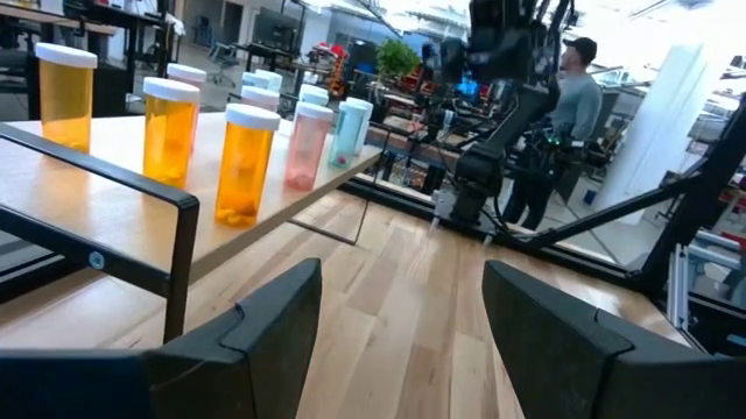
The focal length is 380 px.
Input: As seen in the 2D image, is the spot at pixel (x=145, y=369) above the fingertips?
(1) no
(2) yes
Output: 1
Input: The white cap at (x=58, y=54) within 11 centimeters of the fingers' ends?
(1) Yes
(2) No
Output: 2
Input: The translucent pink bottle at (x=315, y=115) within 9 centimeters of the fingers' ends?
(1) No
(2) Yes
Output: 1
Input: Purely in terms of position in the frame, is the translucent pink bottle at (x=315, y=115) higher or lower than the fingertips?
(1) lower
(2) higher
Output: 2
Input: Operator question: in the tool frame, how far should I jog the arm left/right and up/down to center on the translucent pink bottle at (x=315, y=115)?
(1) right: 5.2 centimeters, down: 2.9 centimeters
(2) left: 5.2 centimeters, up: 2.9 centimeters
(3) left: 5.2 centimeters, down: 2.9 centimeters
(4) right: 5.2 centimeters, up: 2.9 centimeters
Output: 2
